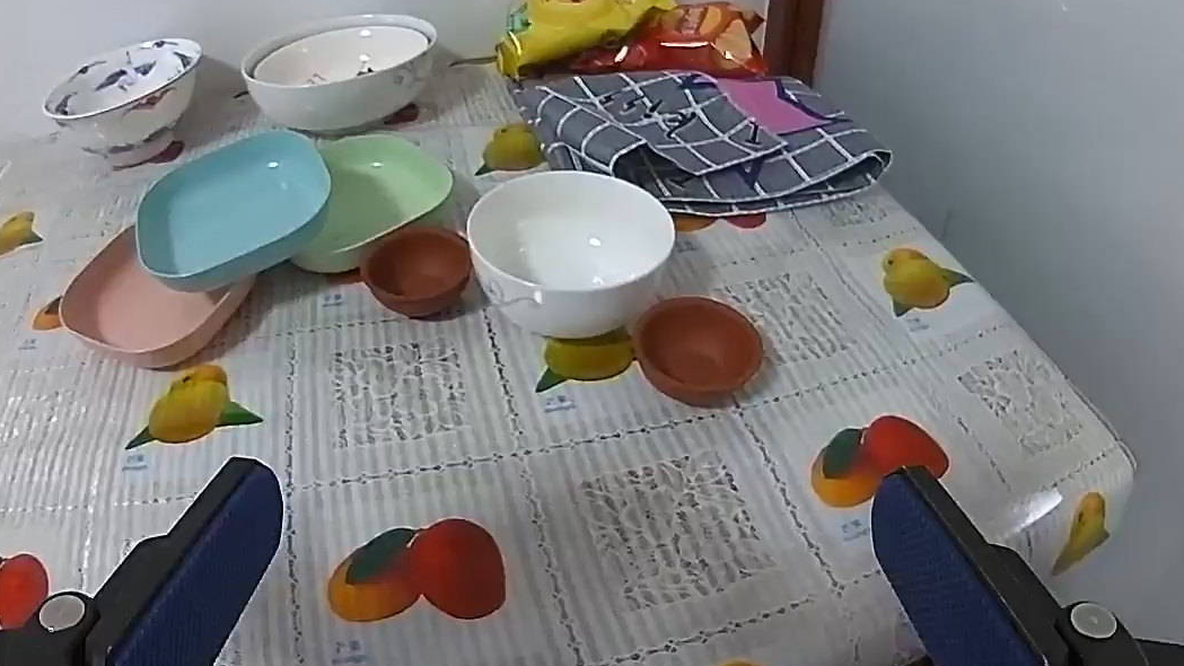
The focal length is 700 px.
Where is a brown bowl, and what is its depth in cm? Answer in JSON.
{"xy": [417, 270], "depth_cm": 45.0}
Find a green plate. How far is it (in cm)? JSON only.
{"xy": [385, 184], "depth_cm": 54.0}
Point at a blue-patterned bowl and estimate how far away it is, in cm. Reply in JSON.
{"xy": [122, 107], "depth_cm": 51.5}
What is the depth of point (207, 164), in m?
0.468
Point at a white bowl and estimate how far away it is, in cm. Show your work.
Pixel: (567, 250)
Endpoints: (472, 255), (669, 255)
Apparent span = 669 - 472 = 197 px
True span: about 11.6 cm
Depth = focal length * true span / apparent span = 700 * 11.6 / 197 = 41.2 cm
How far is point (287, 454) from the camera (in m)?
0.341
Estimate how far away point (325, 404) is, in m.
0.371
